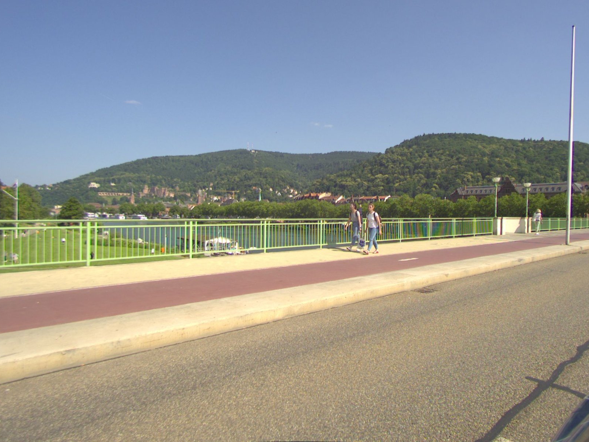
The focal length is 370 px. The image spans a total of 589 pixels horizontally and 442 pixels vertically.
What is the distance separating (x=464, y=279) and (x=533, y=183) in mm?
21917

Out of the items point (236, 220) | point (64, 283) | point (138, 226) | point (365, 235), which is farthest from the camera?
point (365, 235)

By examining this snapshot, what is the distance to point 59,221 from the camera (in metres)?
8.09

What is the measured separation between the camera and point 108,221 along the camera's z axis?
8717 millimetres

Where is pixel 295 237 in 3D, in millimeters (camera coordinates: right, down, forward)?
(41, 518, 12347)

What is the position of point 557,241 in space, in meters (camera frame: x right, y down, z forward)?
(12.76, 0.95, 17.45)

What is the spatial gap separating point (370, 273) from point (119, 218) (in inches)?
236

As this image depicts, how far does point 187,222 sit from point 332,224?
5601mm

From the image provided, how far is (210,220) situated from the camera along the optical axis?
411 inches

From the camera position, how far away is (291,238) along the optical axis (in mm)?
12159

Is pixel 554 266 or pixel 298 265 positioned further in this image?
pixel 554 266

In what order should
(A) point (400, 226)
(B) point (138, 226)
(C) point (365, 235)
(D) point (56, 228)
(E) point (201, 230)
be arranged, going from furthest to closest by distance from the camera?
(A) point (400, 226), (C) point (365, 235), (E) point (201, 230), (B) point (138, 226), (D) point (56, 228)

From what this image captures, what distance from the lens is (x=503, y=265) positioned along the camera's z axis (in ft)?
34.3

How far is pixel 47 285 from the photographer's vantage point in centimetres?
645

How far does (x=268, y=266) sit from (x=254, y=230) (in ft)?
8.65

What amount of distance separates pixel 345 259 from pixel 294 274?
2793 mm

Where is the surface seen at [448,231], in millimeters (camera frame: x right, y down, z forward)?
(8016, 518, 18854)

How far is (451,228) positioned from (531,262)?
7.35 m

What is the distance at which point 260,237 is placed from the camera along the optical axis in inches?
448

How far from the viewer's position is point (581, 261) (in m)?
11.8

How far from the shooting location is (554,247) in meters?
14.6

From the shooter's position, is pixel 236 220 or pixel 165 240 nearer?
pixel 165 240

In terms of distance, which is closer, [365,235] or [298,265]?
[298,265]
